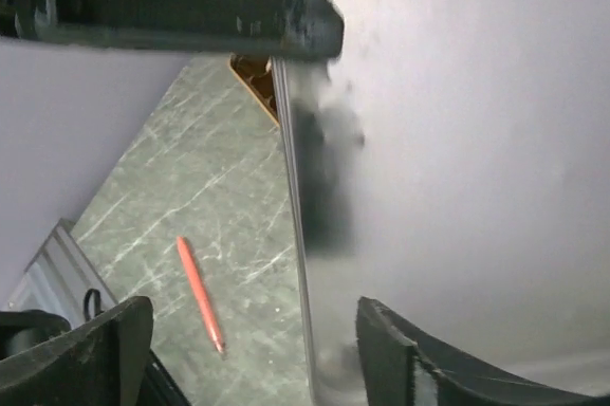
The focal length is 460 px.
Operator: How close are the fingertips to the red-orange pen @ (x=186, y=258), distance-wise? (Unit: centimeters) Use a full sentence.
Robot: The red-orange pen @ (x=186, y=258) lies roughly 33.3 cm from the fingertips.
